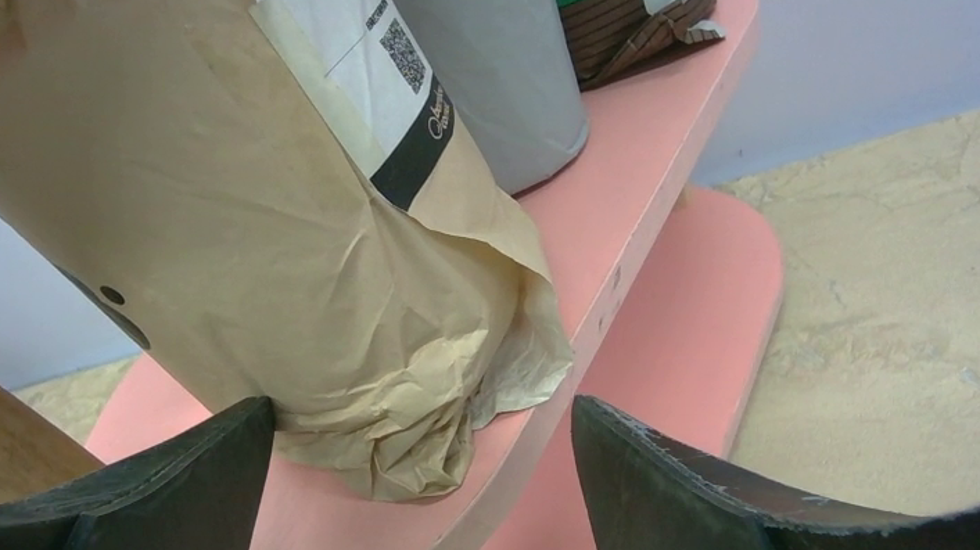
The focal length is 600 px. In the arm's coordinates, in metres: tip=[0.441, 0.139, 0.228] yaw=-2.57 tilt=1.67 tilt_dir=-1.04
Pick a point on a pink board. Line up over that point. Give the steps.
Pink board: at (331, 538)
Spot straight below the gripper: (421, 403)
Error right in the picture ≈ -0.033 m
Error up in the picture ≈ -0.018 m
Picture right, in the arm's axes = (cos(yaw), sin(yaw)) = (cos(-2.57), sin(-2.57)) = (-0.841, -0.541)
Picture up, in the arm's axes = (-sin(yaw), cos(yaw)) = (0.541, -0.841)
Move = error right × picture right + error up × picture up = -0.033 × (-0.841, -0.541) + (-0.018) × (0.541, -0.841) = (0.018, 0.033) m
Target = tip + move = (0.441, 0.139) + (0.018, 0.033) = (0.459, 0.172) m
Length of the move = √(0.018² + 0.033²) = 0.038 m
Lined up already (within 0.02 m)? 0.038 ≥ 0.02, so no
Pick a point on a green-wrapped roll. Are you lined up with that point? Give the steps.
Green-wrapped roll: at (625, 13)
Spot straight below the gripper: (421, 403)
Error right in the picture ≈ 0.098 m
Error up in the picture ≈ 0.157 m
Picture right, in the arm's axes = (cos(yaw), sin(yaw)) = (cos(-2.57), sin(-2.57)) = (-0.841, -0.541)
Picture up, in the arm's axes = (-sin(yaw), cos(yaw)) = (0.541, -0.841)
Move = error right × picture right + error up × picture up = 0.098 × (-0.841, -0.541) + 0.157 × (0.541, -0.841) = (0.003, -0.185) m
Target = tip + move = (0.441, 0.139) + (0.003, -0.185) = (0.444, -0.046) m
Length of the move = √(0.003² + (-0.185)²) = 0.185 m
Lined up (within 0.02 m)? 0.185 ≥ 0.02, so no
